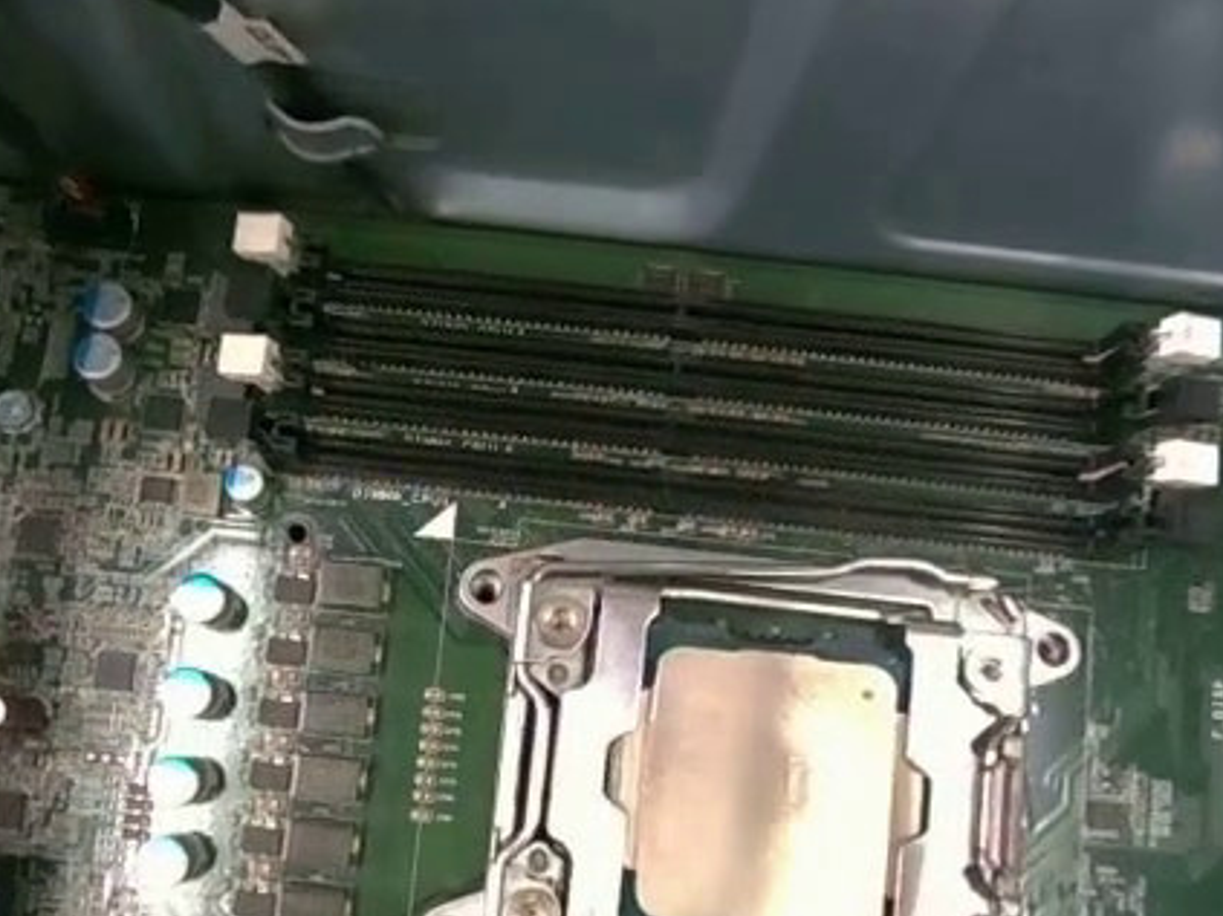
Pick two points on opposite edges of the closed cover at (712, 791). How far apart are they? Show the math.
Physical size ~ 8.2 cm
Opposite edges: (499, 778), (1018, 811)
Size in the image = sqrt((1018 - 499)**2 + (811 - 778)**2) = 520 px
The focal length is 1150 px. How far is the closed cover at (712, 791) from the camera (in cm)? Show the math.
Depth = focal length * physical size / size in the image = 1150 * 8.2 / 520 = 18.1 cm
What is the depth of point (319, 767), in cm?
17.8
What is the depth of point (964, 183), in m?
0.172
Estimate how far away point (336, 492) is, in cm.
19.1
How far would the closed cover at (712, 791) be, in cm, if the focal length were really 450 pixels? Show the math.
Depth = focal length * physical size / size in the image = 450 * 8.2 / 520 = 7.1 cm
